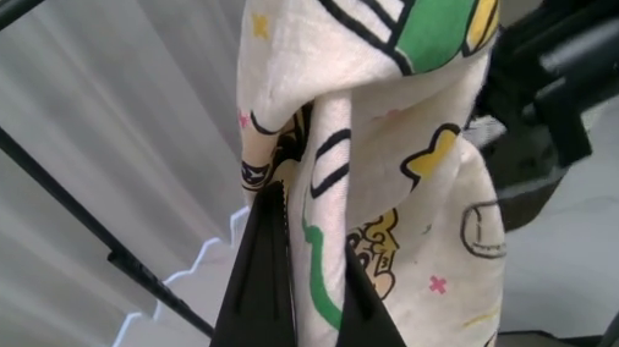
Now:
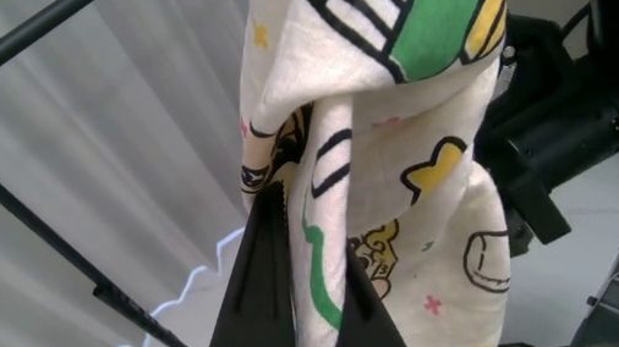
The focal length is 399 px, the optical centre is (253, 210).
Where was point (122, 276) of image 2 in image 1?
[136, 244]
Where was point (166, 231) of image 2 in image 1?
[181, 201]
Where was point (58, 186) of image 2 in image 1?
[74, 150]
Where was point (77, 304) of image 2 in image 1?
[91, 269]
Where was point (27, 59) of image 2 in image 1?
[46, 17]
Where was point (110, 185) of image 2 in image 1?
[126, 151]
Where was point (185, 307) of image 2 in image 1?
[197, 277]
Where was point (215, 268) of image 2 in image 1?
[228, 240]
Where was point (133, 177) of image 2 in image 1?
[150, 145]
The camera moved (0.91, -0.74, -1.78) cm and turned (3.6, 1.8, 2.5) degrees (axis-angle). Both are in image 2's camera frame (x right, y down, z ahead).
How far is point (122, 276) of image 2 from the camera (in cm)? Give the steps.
Same point in image 1: (136, 244)
Lens distortion: small
With the camera's turn undone = (136, 244) rotated by (-3.6, -1.8, -2.5) degrees = (123, 275)
Disparity in x = 123 - 122 = 1 px, too small to triangulate
Depth by eye: about 143.8 cm
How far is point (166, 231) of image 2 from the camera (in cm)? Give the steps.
Same point in image 1: (181, 201)
Lens distortion: small
With the camera's turn undone = (181, 201) rotated by (-3.6, -1.8, -2.5) degrees = (168, 230)
Disparity in x = 168 - 166 = 2 px, too small to triangulate
Depth by eye: about 147.7 cm
